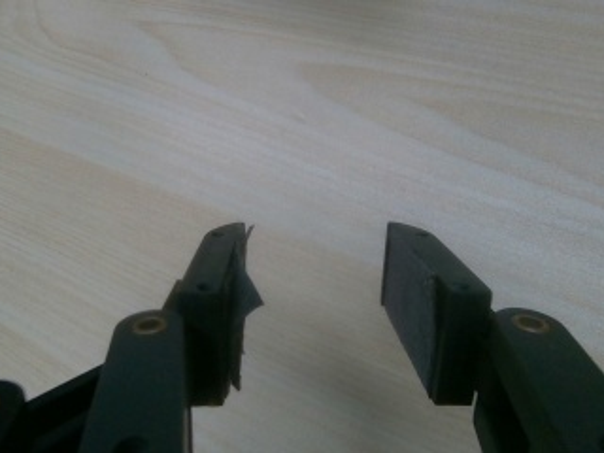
Q: From this vantage point, how far off is the point at [27, 189]?
A. 18.2cm B. 8.3cm C. 39.9cm D. 3.8cm
A: A.
Q: From this vantage point, how far off is the point at [312, 133]?
A. 15.9cm B. 9.7cm
A: A.
Q: From this vantage point, how far off is the point at [229, 78]?
A. 35.3cm B. 24.3cm C. 51.3cm D. 16.7cm
A: D.
Q: From this vantage point, how far off is the point at [453, 250]?
A. 8.2cm B. 44.9cm C. 14.4cm D. 25.4cm
A: C.
Q: From this vantage point, how far off is the point at [338, 284]?
A. 8.9cm B. 25.0cm C. 14.9cm
A: C.
Q: From this vantage point, how far off is the point at [335, 117]?
A. 10.5cm B. 15.7cm
A: B.
